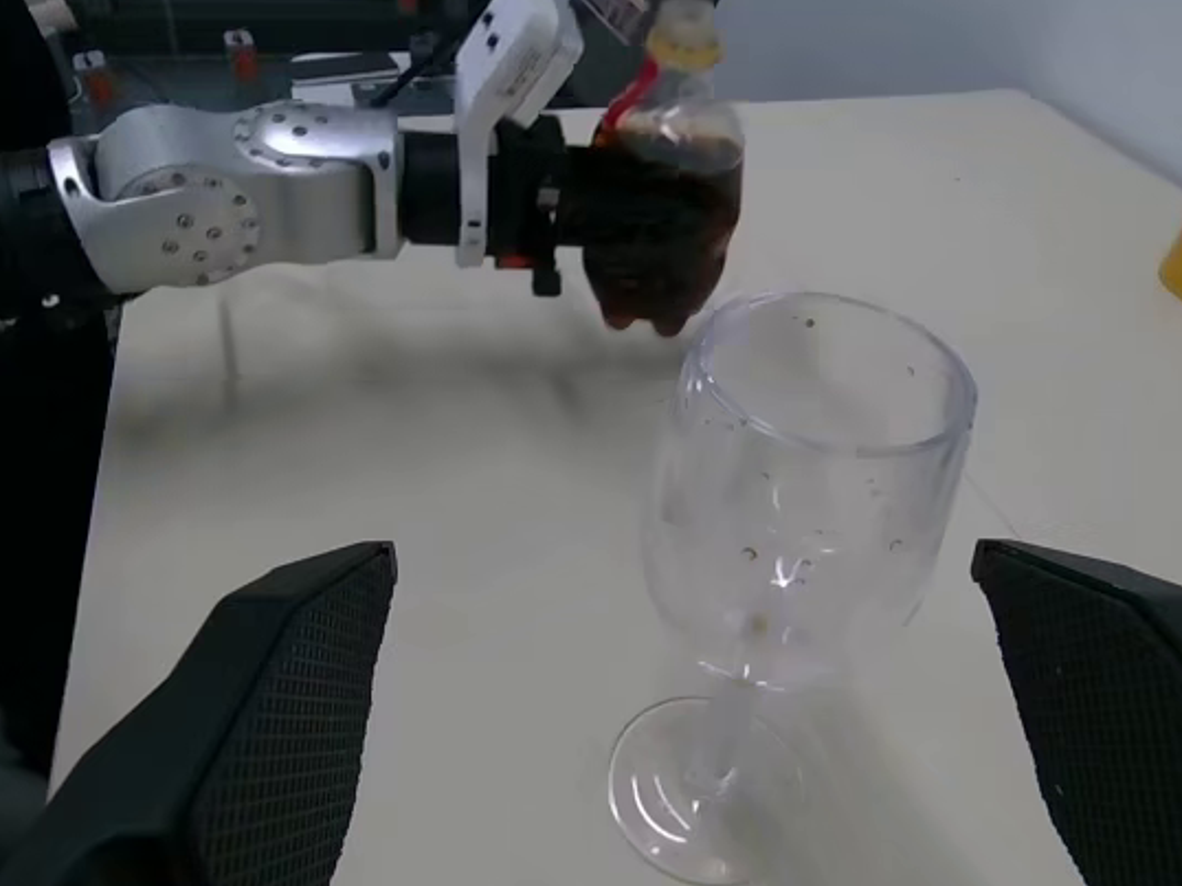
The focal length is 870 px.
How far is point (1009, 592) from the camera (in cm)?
9.6
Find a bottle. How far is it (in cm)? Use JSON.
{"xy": [675, 144], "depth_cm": 36.8}
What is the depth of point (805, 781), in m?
0.29
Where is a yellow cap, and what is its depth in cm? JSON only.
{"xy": [684, 40], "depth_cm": 35.2}
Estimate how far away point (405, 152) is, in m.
0.37
